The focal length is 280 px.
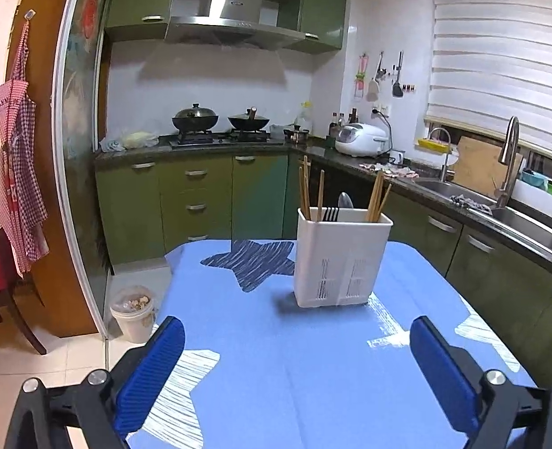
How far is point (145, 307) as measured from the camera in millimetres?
1152

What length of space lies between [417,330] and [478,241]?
34.76 inches

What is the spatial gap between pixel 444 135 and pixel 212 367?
67.59 inches

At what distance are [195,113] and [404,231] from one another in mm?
1446

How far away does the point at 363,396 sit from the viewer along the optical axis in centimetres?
28.0

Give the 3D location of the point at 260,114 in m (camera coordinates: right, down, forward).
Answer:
(-0.142, -0.926, 2.197)

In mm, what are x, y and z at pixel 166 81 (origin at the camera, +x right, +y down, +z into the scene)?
(-843, -1087, 1763)

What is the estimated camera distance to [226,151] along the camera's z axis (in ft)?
5.429

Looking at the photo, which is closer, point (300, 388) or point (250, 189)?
point (300, 388)

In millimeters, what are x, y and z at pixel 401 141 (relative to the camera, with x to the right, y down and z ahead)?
(808, -557, 1608)

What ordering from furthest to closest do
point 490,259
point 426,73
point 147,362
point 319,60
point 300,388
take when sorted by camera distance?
1. point 319,60
2. point 426,73
3. point 490,259
4. point 300,388
5. point 147,362

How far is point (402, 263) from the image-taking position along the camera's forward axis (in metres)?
0.603

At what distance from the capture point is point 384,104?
1.689 metres

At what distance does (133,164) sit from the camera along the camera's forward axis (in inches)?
56.34

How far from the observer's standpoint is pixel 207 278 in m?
0.505

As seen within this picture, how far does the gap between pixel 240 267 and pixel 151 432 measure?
0.370 metres

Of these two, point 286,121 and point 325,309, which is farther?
point 286,121

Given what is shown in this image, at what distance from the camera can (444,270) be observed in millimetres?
876

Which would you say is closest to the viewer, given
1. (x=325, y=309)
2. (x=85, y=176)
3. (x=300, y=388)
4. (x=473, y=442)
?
(x=473, y=442)

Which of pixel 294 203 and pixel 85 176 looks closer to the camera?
pixel 85 176

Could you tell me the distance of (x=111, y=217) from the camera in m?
1.488

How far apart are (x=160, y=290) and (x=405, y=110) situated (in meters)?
1.923

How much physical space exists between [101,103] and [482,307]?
2382 mm
